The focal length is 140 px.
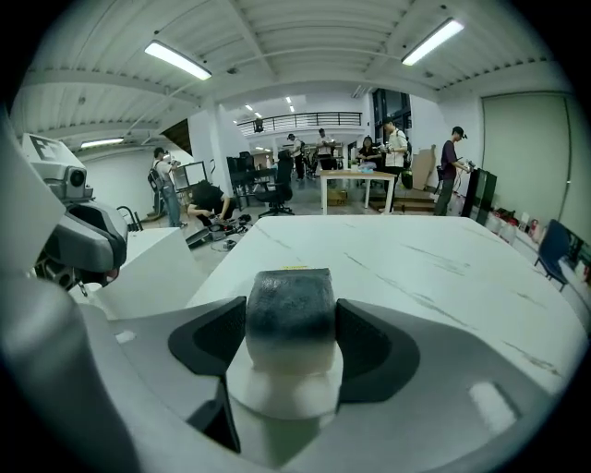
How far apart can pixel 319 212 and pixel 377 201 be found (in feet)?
4.35

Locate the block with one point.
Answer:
(288,318)

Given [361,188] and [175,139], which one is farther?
[175,139]

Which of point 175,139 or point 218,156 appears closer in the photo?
point 218,156

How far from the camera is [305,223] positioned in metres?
0.35

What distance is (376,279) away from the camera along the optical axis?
16.9cm

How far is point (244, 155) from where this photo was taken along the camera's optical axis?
3709 millimetres

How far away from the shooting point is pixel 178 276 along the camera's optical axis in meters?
0.93

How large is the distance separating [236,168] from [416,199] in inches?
188.79

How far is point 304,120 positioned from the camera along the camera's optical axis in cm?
480.1

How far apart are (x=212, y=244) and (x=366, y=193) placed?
2.83 m

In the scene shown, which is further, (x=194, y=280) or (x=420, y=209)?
(x=420, y=209)

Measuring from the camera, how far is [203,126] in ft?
9.21

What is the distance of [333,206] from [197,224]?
10.110 ft

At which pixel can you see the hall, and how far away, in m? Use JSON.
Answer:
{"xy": [397, 149], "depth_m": 1.724}

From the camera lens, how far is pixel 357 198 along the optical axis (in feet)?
9.68

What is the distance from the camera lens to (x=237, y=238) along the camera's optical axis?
6.362ft

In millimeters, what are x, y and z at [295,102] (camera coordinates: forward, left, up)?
(4446, -117, 5291)

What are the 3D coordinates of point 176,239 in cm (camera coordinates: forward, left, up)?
(90.9, 91.1, -5.8)
